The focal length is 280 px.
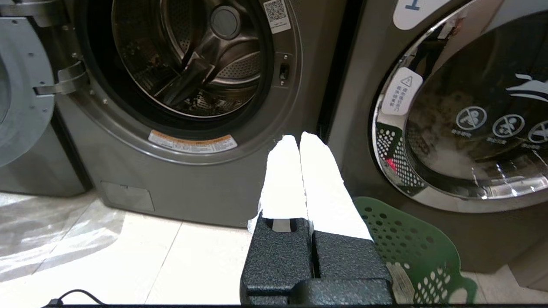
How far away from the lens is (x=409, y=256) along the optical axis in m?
0.748

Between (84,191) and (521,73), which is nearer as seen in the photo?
(521,73)

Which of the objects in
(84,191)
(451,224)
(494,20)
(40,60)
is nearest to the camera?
(494,20)

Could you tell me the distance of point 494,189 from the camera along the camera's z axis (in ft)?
2.284

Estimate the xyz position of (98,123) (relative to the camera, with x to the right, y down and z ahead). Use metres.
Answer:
(-0.461, -0.079, 0.742)

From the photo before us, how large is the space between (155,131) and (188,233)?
37.5 centimetres

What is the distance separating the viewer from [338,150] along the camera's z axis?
0.703 m

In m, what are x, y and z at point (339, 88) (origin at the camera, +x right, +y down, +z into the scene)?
(0.144, -0.146, 0.632)

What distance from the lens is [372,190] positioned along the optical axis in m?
0.763

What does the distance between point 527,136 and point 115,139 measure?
98.5 cm

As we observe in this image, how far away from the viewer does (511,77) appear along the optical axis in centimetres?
52.9

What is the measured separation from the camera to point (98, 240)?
903 mm

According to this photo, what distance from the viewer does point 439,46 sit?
50.8cm

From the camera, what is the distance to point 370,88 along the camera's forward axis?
1.918ft

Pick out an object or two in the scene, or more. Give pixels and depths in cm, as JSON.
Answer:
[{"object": "green laundry basket", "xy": [408, 245], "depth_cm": 73.6}]

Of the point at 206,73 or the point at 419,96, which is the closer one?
the point at 419,96

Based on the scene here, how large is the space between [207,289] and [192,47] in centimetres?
87.9

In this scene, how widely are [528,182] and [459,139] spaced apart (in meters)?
0.223
